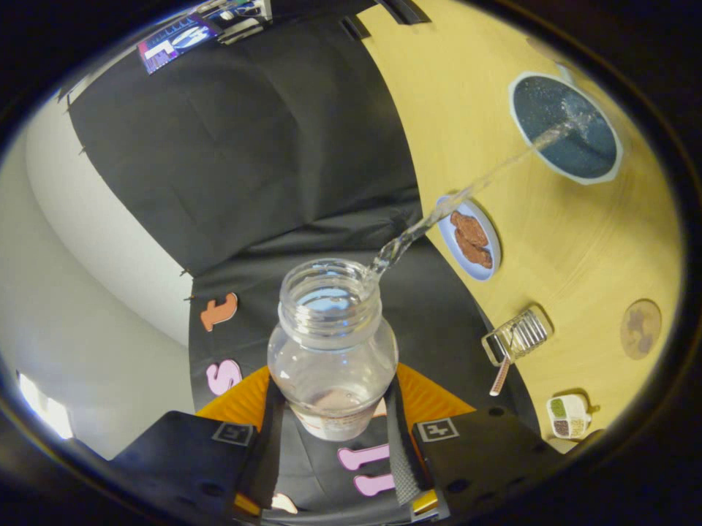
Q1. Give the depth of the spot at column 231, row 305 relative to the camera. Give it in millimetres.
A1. ~1111 millimetres

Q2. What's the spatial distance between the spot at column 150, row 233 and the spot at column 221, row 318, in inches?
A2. ~31.6 inches

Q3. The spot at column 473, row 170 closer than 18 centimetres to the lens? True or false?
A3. false

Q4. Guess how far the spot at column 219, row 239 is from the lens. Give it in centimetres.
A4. ~120.1 centimetres

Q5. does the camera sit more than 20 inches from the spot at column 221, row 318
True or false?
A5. true

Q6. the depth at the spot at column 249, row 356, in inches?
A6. ~34.7 inches

